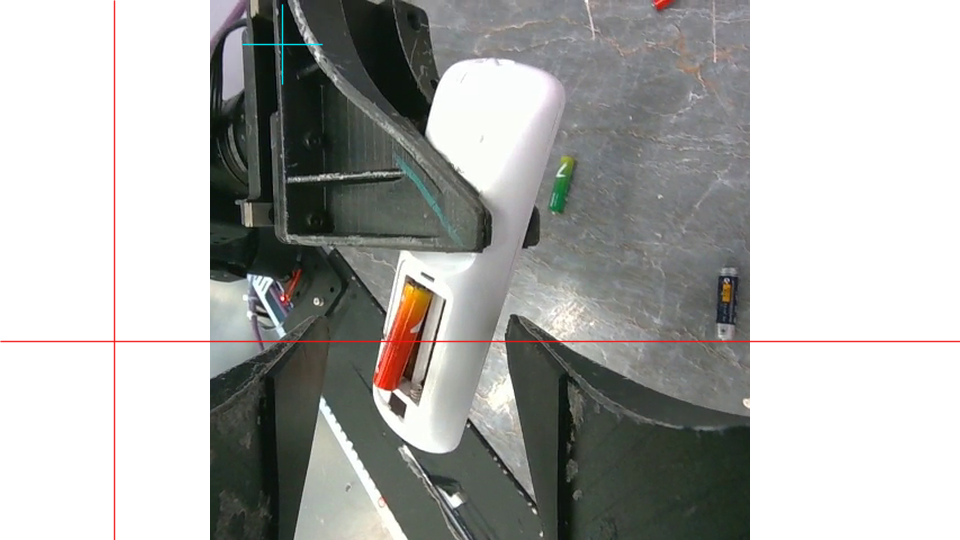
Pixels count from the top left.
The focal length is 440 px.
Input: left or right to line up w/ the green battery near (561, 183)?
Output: right
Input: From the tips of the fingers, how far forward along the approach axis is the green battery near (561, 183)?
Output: about 175 millimetres
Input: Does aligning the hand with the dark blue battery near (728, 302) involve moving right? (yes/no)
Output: yes
